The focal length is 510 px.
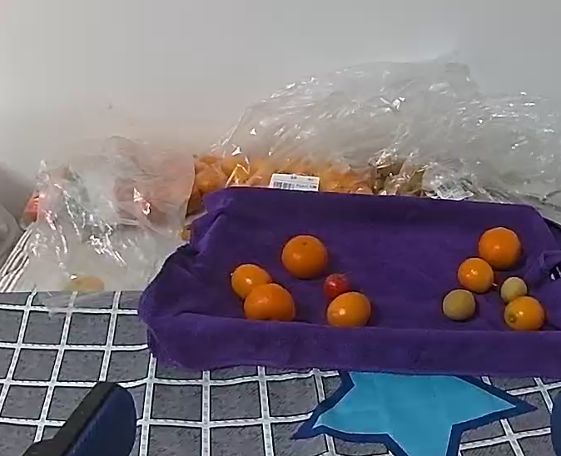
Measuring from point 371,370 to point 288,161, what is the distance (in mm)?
293

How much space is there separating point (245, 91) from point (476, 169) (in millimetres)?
296

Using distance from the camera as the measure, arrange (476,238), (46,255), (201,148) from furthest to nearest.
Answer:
(201,148) > (476,238) > (46,255)

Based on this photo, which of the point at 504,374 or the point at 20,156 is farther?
the point at 20,156

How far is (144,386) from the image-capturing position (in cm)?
36.1

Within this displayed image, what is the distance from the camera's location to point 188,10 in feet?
1.889

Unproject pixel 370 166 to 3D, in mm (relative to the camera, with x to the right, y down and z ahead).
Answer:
(105, -73, 592)

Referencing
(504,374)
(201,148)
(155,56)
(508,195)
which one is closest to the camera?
(504,374)

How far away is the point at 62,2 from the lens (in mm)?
566

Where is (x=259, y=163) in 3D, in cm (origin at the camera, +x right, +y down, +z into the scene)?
(-2.5, -7.4, 58.6)

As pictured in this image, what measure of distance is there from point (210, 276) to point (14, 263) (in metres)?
0.247

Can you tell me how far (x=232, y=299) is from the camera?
16.56 inches

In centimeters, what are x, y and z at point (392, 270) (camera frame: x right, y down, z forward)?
(10.4, 3.9, 46.8)

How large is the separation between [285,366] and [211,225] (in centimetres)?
16.8

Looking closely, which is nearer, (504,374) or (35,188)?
(504,374)

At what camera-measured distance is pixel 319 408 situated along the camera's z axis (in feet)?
1.113

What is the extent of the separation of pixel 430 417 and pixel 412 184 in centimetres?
28.6

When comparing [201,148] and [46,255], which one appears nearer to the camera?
[46,255]

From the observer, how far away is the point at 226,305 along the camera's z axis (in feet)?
1.346

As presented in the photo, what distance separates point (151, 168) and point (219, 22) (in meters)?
0.199

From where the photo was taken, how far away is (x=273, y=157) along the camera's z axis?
58.9cm

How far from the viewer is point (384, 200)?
52.2 cm

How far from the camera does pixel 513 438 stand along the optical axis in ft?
1.001
